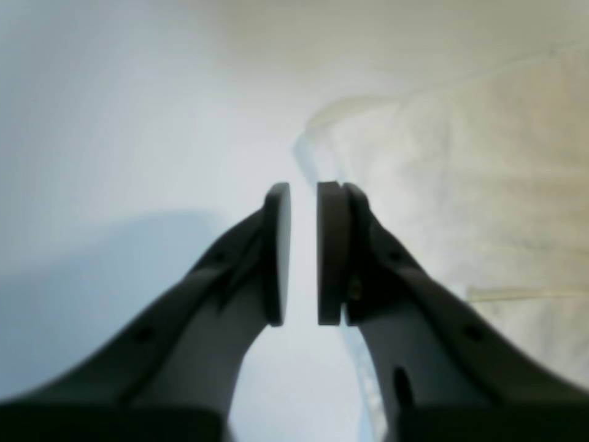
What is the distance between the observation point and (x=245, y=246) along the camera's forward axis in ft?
0.29

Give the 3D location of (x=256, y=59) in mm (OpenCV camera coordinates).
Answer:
(-21, -89, 187)

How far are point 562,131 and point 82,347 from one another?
0.29m

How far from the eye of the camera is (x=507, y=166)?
0.541 ft

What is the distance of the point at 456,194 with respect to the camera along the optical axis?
0.17 meters

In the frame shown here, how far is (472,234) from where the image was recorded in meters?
0.17

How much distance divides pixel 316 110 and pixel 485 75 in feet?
0.29

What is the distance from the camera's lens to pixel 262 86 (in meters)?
0.19

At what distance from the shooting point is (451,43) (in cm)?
17.0

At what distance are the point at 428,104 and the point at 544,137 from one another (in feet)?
0.20

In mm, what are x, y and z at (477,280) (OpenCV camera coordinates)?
(94, 31, 166)

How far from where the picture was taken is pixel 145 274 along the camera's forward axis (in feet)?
0.64

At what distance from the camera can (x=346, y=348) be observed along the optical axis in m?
0.18

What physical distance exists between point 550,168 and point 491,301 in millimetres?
74

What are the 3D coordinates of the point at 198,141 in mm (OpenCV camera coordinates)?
(-54, -45, 191)

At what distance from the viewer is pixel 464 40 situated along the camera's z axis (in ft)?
0.56

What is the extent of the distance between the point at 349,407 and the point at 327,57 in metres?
0.19

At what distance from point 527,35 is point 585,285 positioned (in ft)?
0.43
